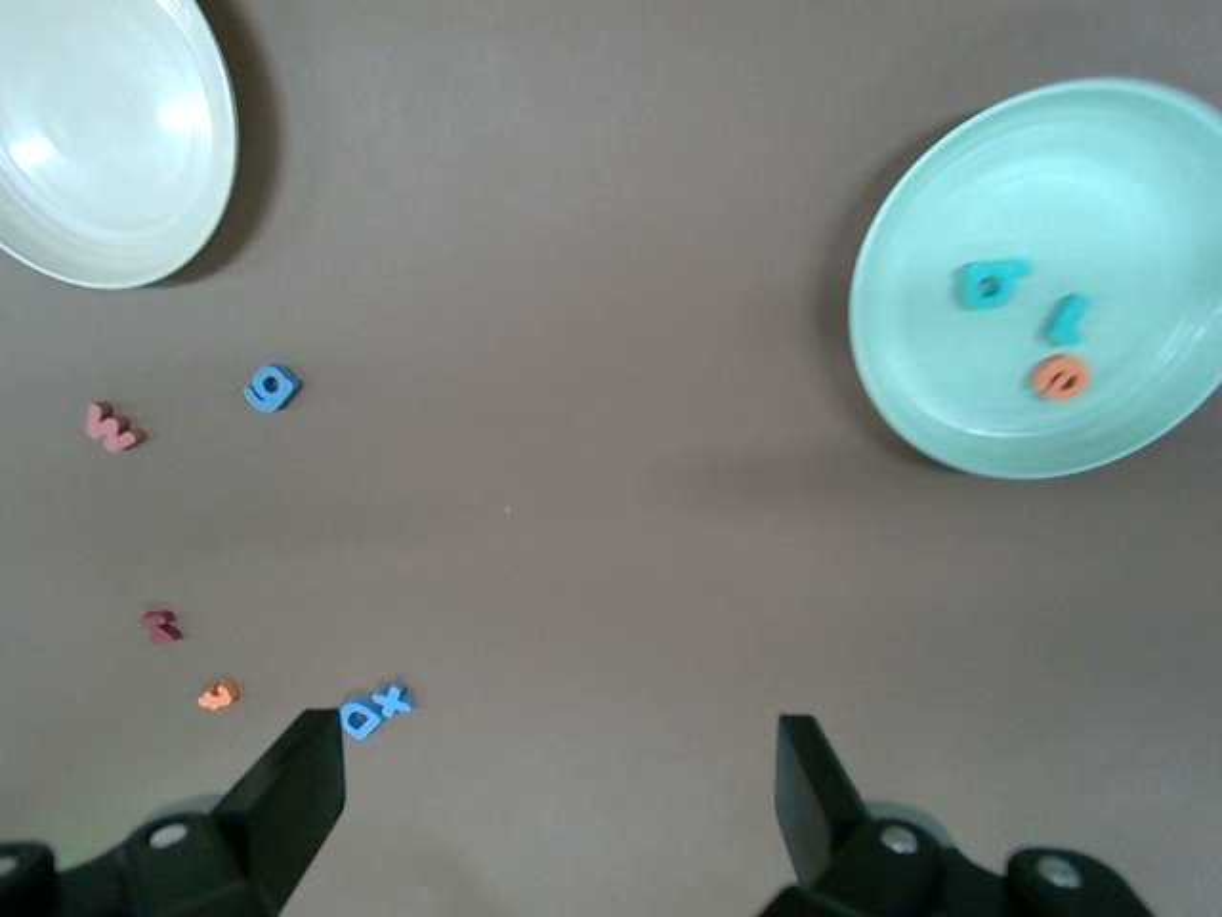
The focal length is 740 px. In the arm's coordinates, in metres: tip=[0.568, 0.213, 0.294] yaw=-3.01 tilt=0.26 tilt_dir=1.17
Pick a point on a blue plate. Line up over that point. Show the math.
Blue plate: at (1083, 182)
Going straight down, the gripper lands at: (660, 394)
Gap right in the image: about 0.213 m
Gap up in the image: about 0.118 m
Image right, in the arm's axes = (cos(yaw), sin(yaw)) = (cos(-3.01), sin(-3.01)) = (-0.991, -0.131)
Image up, in the arm's axes = (-sin(yaw), cos(yaw)) = (0.131, -0.991)
Move = gap right * image right + gap up * image up = 0.213 * (-0.991, -0.131) + 0.118 * (0.131, -0.991) = (-0.196, -0.145) m
New position = tip + move = (0.568, 0.213) + (-0.196, -0.145) = (0.372, 0.068) m
Distance to move = sqrt((-0.196)^2 + (-0.145)^2) = 0.244 m
Already lined up (within 0.02 m)? 0.244 >= 0.02, so no
